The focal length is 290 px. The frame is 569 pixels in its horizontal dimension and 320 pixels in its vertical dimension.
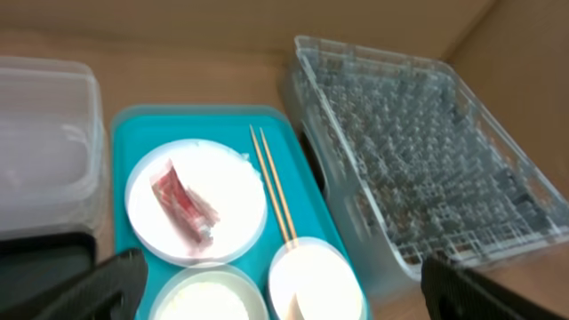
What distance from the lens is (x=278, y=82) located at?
64.3 cm

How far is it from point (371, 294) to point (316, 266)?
97 millimetres

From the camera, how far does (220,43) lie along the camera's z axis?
2.076 ft

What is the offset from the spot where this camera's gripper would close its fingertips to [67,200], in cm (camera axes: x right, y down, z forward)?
(-21.2, 0.5, 18.3)

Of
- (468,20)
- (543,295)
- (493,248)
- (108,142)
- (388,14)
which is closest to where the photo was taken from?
(108,142)

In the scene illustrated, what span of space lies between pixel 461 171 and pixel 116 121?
0.716 m

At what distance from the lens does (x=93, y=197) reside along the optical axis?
0.315m

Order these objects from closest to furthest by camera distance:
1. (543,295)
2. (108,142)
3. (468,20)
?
(108,142), (543,295), (468,20)

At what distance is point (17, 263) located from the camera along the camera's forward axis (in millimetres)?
303

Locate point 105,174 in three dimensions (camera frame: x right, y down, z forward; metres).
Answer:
(-0.244, 0.019, 0.388)

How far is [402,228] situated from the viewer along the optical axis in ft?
1.693

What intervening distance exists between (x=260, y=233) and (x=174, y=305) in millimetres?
144

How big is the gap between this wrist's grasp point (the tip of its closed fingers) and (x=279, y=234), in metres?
0.346

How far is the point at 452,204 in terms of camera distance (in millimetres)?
595

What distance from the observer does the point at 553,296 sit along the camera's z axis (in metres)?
0.559

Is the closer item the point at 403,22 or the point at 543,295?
the point at 543,295

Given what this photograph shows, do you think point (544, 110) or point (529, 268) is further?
point (544, 110)

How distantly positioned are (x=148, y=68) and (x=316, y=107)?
0.324 meters

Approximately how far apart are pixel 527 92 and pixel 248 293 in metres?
0.918

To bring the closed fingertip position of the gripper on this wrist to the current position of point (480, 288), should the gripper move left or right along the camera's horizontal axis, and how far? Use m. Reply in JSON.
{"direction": "right", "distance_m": 0.048}

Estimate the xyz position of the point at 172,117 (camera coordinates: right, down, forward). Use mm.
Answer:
(-189, -73, 485)

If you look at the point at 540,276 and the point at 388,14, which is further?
the point at 388,14

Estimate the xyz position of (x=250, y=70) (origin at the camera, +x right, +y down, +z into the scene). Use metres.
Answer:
(-0.079, -0.201, 0.644)

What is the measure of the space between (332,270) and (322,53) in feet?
1.509

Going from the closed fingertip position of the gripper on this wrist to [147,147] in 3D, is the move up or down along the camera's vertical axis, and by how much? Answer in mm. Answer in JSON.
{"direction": "up", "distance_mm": 55}

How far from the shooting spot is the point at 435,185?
2.002ft

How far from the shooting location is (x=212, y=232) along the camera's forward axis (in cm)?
39.1
